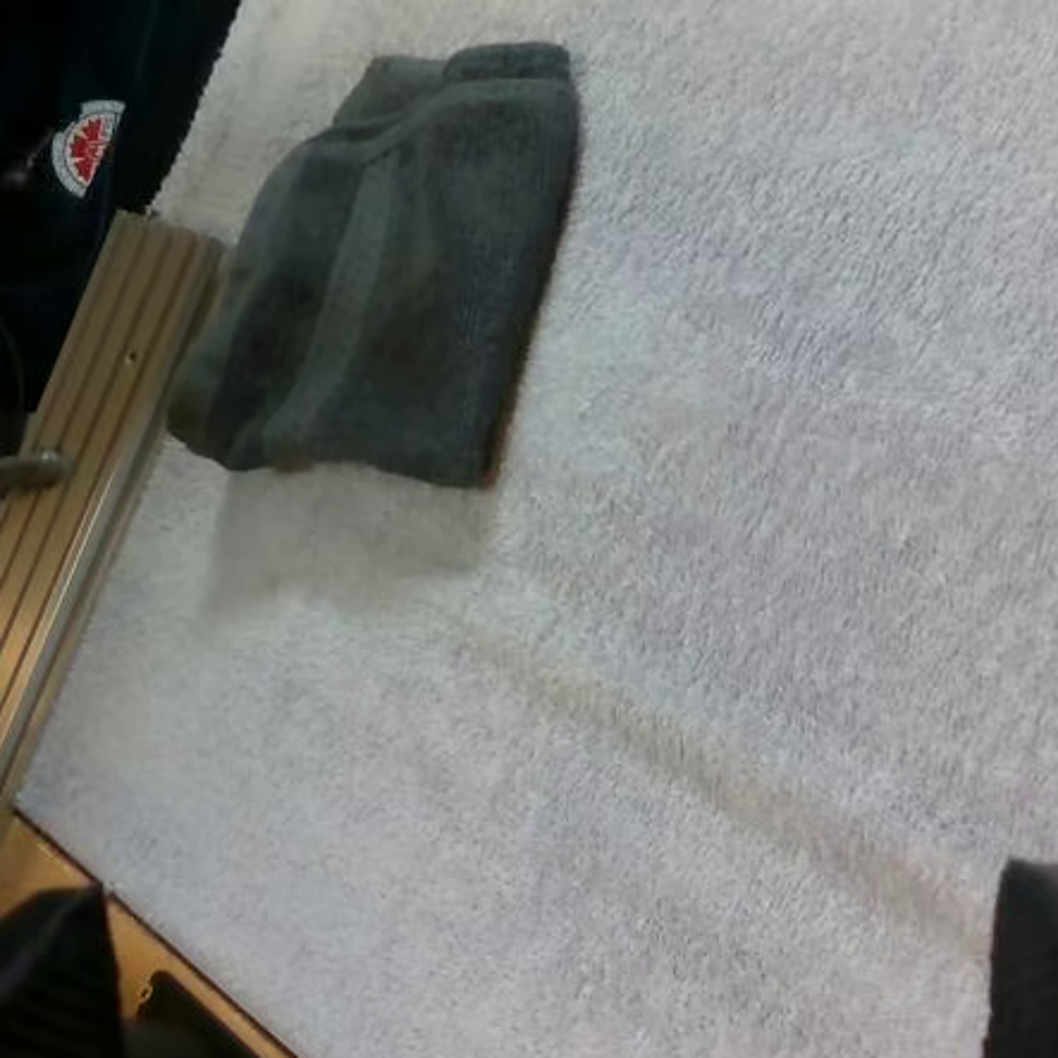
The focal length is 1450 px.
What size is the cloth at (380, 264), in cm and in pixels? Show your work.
True size ≈ 17.4 cm
Edge pixels: (326, 459), (437, 63)
Apparent size = sqrt((437 - 326)^2 + (459 - 63)^2) = 411 px
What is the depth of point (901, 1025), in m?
0.407
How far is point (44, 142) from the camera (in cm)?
86.0
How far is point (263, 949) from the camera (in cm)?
57.9
